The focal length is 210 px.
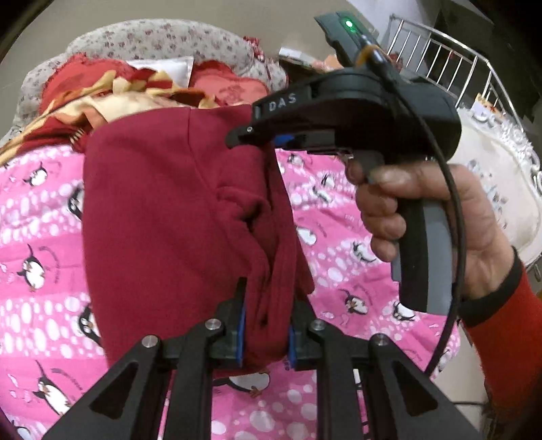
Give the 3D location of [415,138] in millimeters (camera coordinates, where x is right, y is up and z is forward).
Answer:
(77, 47, 76)

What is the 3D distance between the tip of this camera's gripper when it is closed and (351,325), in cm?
17.5

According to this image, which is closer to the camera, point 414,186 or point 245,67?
point 414,186

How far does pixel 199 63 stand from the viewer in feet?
2.055

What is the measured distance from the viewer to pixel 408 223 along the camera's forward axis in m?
0.101

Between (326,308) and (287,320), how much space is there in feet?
0.572

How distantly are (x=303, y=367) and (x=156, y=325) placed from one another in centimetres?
8.7

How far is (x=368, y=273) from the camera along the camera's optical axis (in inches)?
11.87

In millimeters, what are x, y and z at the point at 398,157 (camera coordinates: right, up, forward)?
(82, 44, 99)

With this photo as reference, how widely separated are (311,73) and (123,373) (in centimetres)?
138.3

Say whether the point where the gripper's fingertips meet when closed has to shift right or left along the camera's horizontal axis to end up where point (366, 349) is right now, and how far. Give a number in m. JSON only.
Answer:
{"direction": "right", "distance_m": 0.042}

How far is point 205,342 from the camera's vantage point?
0.217ft

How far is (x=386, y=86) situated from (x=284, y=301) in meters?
0.116

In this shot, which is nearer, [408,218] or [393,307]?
[408,218]

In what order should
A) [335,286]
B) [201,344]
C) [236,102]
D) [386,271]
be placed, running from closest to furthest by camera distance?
1. [201,344]
2. [335,286]
3. [386,271]
4. [236,102]

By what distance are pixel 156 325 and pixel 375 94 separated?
16.5 cm

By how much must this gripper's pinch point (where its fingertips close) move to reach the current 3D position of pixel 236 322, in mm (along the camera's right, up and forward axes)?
(-10, -3, -50)

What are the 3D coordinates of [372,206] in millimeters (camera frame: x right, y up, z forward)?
(65, 15, 110)

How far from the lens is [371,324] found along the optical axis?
243mm

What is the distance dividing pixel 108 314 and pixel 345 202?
41.1 centimetres

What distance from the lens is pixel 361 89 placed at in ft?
0.218

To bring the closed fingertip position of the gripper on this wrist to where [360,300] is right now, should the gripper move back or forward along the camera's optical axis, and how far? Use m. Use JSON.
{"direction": "forward", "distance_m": 0.139}

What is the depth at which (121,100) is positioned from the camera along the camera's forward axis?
9.12 inches

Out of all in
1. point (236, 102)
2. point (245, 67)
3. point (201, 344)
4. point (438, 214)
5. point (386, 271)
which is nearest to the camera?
point (201, 344)

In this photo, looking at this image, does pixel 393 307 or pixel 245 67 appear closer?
pixel 393 307

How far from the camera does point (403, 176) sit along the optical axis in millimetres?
90

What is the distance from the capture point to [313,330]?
0.075 meters
